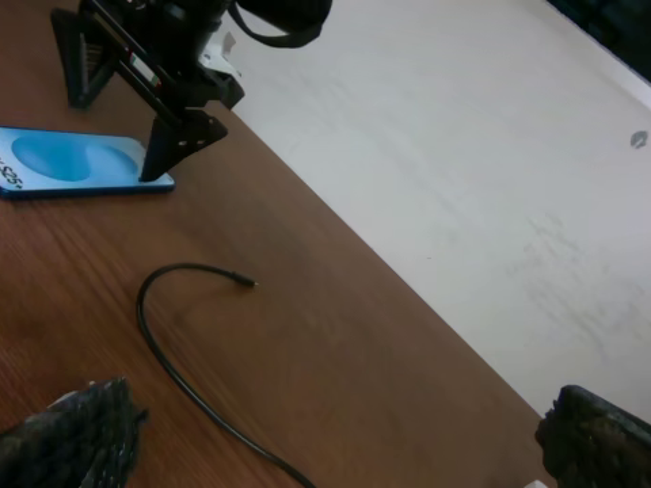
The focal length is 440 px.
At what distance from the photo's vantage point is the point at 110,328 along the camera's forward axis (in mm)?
289

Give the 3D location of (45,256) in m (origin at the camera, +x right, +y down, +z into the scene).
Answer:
(-0.185, 0.009, 0.299)

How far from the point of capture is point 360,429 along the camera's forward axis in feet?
1.188

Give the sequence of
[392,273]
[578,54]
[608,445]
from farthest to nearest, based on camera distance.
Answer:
[392,273] → [578,54] → [608,445]

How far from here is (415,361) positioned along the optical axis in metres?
0.500

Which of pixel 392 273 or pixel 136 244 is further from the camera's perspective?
pixel 392 273

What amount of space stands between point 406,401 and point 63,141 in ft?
1.291

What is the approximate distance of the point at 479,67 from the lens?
21.75 inches

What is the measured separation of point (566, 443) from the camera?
3.37 inches

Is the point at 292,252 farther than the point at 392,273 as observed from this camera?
No

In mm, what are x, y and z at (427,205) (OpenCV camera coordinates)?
(145, -55, 616)

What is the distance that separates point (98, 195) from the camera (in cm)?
37.5

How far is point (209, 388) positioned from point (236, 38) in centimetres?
57.9

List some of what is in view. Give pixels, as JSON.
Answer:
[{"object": "cable", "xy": [172, 372]}]

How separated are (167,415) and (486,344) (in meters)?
0.477

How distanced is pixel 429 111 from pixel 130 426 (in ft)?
1.872

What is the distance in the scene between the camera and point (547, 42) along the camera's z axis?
51.4cm

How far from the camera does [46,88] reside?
1.460ft
